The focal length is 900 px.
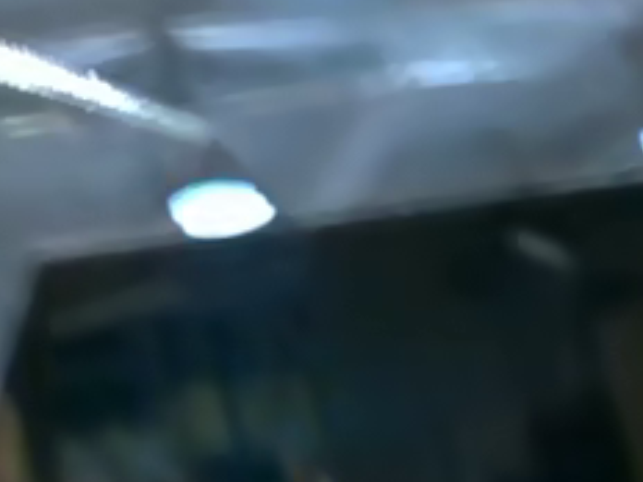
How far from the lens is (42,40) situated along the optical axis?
1.952 meters

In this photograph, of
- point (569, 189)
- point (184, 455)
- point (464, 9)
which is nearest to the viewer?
point (184, 455)

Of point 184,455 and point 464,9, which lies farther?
point 464,9

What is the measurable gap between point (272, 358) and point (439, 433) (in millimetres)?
185

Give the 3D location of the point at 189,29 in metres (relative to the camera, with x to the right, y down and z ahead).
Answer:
(-0.297, -0.471, 1.984)

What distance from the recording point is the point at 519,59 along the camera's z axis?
7.657 ft

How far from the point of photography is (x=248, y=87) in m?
2.222

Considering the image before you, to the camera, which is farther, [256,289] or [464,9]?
[464,9]

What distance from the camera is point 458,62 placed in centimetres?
231.0

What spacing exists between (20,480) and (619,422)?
612mm

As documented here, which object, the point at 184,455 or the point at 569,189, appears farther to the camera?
the point at 569,189

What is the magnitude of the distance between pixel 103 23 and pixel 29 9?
0.168m

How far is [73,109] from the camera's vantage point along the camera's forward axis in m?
2.151

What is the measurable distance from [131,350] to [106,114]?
141.7 centimetres

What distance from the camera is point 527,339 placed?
38.61 inches

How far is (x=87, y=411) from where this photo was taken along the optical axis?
0.857 m

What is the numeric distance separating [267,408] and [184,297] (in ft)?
0.459

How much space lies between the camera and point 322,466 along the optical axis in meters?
0.890

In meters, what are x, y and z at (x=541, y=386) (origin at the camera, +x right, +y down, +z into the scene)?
(0.227, 0.152, 0.967)

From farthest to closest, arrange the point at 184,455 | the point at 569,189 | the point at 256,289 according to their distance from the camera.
the point at 569,189 > the point at 256,289 > the point at 184,455

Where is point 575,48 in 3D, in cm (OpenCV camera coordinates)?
(62.5, -48.1, 232.0)

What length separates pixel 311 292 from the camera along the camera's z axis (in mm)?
945

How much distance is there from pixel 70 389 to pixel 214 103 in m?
1.481
